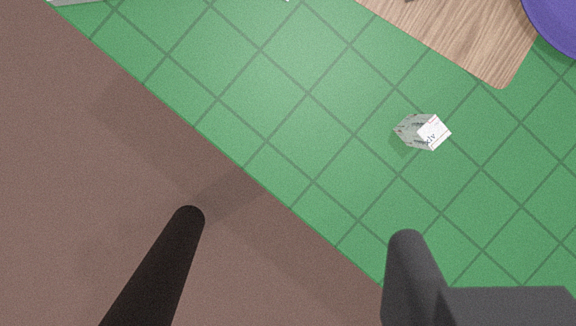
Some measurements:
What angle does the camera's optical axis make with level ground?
82 degrees
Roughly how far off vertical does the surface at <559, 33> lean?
74 degrees
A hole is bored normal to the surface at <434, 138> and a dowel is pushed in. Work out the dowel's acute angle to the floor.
90 degrees
